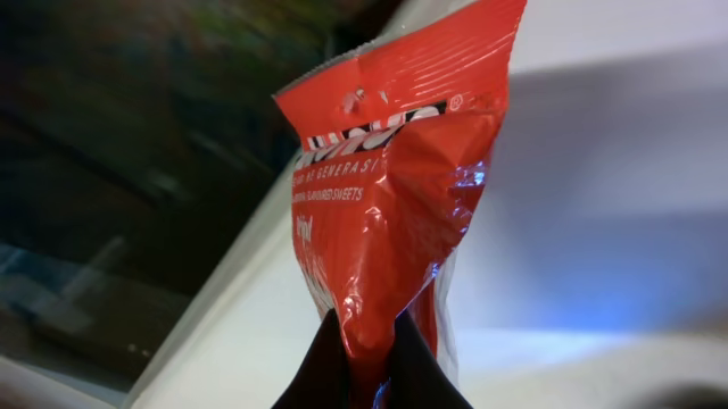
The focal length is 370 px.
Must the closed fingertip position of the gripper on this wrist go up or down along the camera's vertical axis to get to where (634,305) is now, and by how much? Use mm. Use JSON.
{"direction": "down", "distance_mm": 33}

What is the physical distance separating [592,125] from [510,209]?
0.209 ft

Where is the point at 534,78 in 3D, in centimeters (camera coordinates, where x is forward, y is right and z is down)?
(19.9, 9.4, -6.7)

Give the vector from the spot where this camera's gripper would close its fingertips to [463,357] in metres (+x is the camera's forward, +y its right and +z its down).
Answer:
(0.223, 0.089, 0.099)

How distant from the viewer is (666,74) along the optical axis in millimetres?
184

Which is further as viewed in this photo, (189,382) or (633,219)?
(189,382)

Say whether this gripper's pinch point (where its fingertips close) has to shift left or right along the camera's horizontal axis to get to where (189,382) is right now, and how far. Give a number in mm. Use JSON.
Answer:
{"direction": "left", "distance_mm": 214}

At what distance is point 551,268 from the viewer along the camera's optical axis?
0.788 ft

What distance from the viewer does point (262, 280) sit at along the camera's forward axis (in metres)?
0.319

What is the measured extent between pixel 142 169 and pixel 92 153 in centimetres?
14.1

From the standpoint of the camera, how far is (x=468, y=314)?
28.4cm

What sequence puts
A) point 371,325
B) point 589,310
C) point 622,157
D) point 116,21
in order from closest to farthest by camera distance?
point 371,325 → point 622,157 → point 589,310 → point 116,21

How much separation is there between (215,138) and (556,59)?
68.3cm

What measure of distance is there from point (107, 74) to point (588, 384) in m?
0.944

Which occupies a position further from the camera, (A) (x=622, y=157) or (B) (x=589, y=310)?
(B) (x=589, y=310)

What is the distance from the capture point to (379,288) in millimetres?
77

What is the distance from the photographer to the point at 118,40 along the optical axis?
28.27 inches

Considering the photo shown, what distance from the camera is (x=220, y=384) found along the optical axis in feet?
1.448

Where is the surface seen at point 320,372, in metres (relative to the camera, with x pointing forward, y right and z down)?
(0.063, -0.007, 0.029)

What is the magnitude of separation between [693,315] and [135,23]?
888mm

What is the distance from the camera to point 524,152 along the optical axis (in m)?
0.213

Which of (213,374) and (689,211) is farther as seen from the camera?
(213,374)

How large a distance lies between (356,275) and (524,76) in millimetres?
173

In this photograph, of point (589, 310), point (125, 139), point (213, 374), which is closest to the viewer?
point (589, 310)

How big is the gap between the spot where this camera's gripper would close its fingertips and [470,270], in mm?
178

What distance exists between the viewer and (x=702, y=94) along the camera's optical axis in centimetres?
18.2

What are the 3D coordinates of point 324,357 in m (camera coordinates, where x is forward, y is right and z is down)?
(0.068, -0.007, 0.028)
